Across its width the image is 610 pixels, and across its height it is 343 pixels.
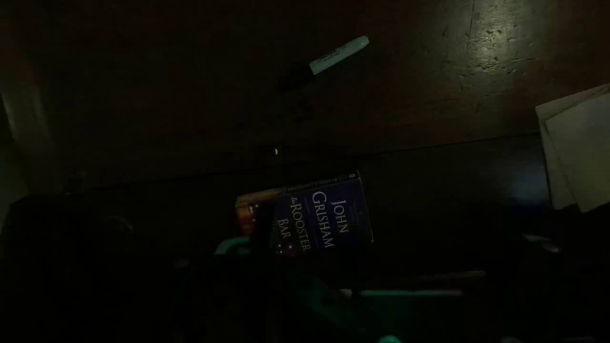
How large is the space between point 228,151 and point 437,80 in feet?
1.049

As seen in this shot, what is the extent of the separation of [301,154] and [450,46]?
25.2 cm

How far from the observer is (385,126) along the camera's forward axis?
0.509 meters

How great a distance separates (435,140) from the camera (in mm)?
510

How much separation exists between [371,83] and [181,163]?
313 mm

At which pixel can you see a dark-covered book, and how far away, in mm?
(329, 217), 526 mm

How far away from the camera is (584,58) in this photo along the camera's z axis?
0.459 metres

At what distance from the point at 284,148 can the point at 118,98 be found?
0.257 meters

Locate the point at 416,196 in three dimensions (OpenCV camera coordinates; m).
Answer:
(0.170, 0.034, 0.541)

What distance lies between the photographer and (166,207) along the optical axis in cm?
57.5

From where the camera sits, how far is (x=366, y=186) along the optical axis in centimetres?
54.1

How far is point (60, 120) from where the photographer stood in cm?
53.7

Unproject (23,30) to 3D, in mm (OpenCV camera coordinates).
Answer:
(-401, -203, 496)

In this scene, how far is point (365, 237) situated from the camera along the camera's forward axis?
531 mm

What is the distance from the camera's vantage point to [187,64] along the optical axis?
49.7cm
